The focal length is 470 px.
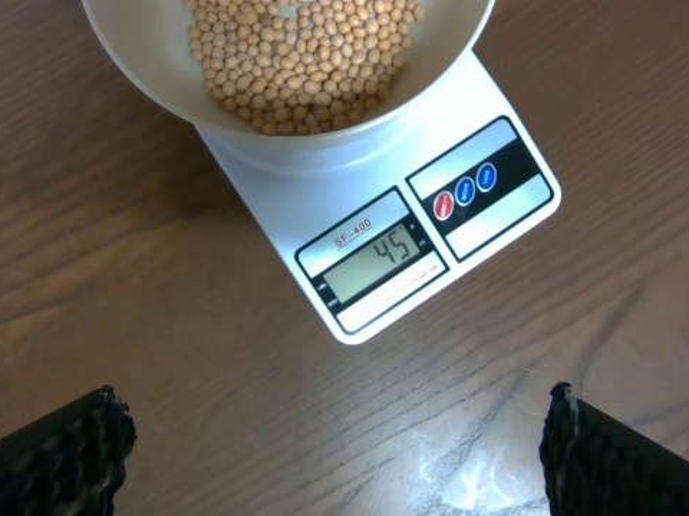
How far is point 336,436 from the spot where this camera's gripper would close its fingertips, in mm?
182

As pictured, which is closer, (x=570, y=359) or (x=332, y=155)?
(x=332, y=155)

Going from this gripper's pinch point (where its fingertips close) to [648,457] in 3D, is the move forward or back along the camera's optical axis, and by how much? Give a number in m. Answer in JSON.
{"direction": "back", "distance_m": 0.023}

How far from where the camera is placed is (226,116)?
0.751 feet

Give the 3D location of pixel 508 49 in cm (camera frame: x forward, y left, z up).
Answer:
(28.2, -9.9, 12.7)

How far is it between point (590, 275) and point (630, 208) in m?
0.048

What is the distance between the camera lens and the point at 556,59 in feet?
0.925

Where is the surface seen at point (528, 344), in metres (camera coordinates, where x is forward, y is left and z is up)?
(0.269, -0.106, -0.050)

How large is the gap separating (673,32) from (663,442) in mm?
246

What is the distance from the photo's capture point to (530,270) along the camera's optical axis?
0.893ft

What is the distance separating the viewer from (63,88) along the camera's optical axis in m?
0.276

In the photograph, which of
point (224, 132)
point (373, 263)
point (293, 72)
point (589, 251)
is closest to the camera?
point (224, 132)

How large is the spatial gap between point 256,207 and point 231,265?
0.138 ft

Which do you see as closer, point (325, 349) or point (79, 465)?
point (79, 465)

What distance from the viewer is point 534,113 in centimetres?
27.9

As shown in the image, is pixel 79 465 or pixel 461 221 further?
pixel 461 221

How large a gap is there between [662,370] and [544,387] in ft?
0.230

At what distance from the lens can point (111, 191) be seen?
0.893ft

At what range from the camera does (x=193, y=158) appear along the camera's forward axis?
0.274 metres

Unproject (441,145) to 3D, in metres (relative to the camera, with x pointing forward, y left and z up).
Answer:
(0.255, -0.053, 0.061)

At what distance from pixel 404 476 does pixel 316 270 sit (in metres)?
0.128

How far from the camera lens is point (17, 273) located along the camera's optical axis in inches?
10.54

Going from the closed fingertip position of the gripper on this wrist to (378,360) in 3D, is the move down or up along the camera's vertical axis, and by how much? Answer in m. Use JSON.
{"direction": "down", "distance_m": 0.025}

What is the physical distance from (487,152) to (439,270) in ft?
0.229

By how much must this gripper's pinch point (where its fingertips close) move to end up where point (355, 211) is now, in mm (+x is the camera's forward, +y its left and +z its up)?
(156, -7, 59)

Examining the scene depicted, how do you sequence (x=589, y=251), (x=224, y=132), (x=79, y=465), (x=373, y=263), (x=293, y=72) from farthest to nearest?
(x=589, y=251)
(x=373, y=263)
(x=293, y=72)
(x=224, y=132)
(x=79, y=465)

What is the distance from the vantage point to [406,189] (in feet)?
0.832
